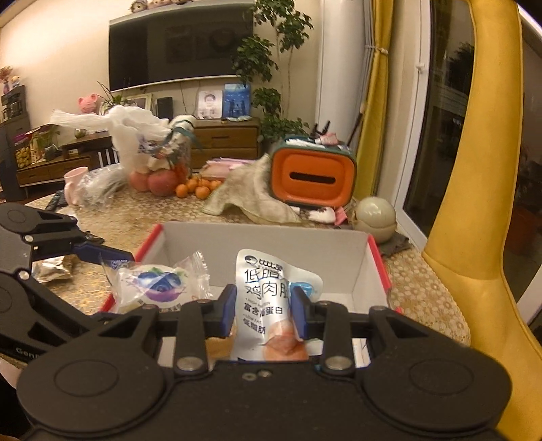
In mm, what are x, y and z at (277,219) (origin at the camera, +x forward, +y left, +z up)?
(512, -22, 25)

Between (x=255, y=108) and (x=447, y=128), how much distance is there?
1.442 m

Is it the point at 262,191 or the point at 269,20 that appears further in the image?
the point at 269,20

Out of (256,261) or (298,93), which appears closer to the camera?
(256,261)

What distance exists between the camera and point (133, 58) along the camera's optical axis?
1469 millimetres

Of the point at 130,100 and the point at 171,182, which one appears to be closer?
the point at 171,182

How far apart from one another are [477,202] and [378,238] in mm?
211

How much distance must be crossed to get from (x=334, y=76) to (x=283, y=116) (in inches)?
20.27

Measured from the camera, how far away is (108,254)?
0.604ft

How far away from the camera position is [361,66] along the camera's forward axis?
1267 mm

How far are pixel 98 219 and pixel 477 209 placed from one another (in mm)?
828

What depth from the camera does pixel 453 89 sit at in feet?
3.654

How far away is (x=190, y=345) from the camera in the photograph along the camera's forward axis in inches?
2.49

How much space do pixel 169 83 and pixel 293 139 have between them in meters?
1.699

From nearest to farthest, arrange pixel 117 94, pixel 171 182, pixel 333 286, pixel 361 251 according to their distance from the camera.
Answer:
pixel 361 251 → pixel 333 286 → pixel 171 182 → pixel 117 94

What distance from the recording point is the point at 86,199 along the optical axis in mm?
558

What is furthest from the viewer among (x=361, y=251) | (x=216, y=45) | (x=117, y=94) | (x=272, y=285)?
(x=117, y=94)

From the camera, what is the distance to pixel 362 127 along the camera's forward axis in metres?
1.371

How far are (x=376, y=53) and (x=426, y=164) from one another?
77.9cm

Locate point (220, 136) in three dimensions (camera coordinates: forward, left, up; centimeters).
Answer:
(163.9, 32.0, 65.8)

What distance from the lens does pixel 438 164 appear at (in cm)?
143.5

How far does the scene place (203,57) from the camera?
1.533 metres

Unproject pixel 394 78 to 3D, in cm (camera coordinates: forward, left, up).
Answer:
(117.3, -77.5, 92.4)
